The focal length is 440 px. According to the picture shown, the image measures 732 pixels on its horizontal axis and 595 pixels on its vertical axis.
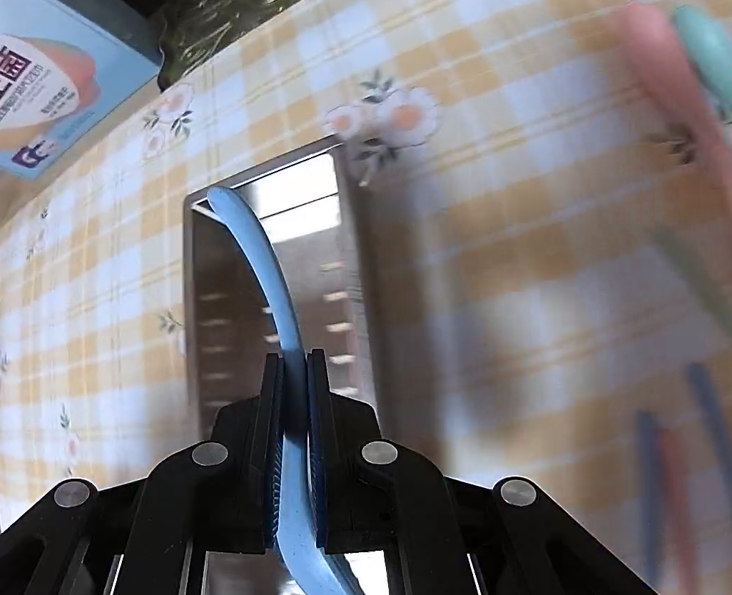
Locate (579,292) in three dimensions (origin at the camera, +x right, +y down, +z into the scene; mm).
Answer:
(94, -1, 178)

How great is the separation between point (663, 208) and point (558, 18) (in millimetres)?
121

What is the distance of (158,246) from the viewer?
0.279m

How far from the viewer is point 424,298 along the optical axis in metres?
0.204

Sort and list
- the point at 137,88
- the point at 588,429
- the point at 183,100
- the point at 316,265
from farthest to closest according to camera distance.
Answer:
the point at 137,88 > the point at 183,100 > the point at 316,265 > the point at 588,429

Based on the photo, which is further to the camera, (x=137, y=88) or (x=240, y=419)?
(x=137, y=88)

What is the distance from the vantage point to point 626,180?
175mm

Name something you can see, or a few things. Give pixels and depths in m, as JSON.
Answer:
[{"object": "blue spoon", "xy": [261, 275], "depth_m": 0.124}, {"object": "tray", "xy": [203, 289], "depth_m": 0.215}]

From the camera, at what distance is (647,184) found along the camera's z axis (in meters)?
0.171

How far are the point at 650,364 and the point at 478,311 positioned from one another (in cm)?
8.4

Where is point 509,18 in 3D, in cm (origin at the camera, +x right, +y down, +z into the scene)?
(8.9, -15.5, 20.7)

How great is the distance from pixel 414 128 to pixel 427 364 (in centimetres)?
12.1

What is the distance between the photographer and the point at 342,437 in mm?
85

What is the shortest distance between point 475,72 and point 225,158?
167 millimetres

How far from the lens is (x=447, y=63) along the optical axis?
0.219 meters

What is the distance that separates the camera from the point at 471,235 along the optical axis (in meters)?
0.201

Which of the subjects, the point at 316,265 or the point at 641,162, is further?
the point at 316,265

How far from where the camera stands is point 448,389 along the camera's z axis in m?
0.192
